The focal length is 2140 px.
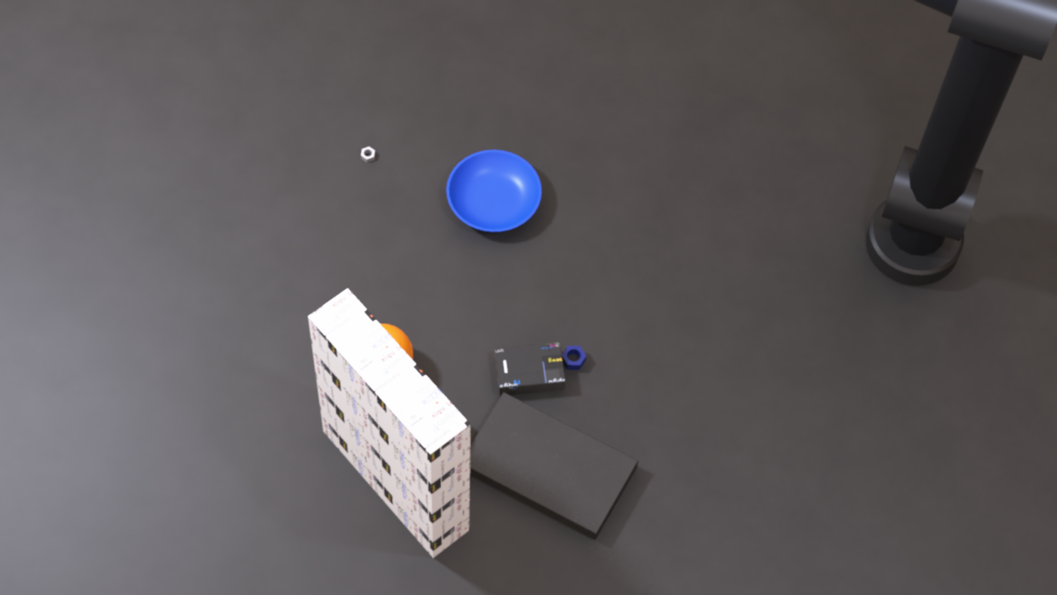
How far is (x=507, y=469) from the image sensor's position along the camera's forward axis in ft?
8.12

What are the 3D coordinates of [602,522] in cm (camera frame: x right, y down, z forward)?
(8.4, 25.8, 244.6)

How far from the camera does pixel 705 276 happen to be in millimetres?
2626

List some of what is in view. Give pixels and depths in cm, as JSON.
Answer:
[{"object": "box", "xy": [392, 422], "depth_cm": 223.1}, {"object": "bowl", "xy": [494, 190], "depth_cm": 267.0}]

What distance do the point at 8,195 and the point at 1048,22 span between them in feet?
4.24

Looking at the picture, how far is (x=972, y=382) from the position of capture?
2.57m

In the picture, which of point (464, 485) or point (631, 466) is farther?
point (631, 466)

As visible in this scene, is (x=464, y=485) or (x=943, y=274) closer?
(x=464, y=485)

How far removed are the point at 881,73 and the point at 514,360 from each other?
0.65m

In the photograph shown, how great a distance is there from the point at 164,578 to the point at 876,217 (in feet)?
3.16

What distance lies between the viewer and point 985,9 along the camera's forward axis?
6.852 feet

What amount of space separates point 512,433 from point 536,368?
0.09 metres

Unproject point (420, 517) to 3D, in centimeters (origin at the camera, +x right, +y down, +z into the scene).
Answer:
(-12.1, 24.5, 237.8)

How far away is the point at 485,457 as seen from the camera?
2.48m

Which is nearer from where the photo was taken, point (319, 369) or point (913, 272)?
point (319, 369)

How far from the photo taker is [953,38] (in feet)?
9.20

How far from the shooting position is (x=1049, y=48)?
2.80 meters

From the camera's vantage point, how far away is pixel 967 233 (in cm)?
266.6
